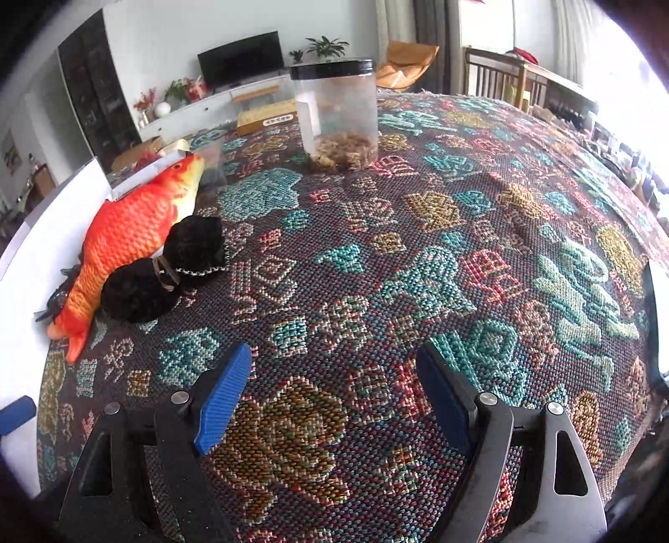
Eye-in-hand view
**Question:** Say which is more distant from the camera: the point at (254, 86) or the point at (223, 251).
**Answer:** the point at (254, 86)

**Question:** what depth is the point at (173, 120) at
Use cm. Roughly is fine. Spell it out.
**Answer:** two hundred four centimetres

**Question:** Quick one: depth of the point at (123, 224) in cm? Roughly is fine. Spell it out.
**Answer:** eighteen centimetres

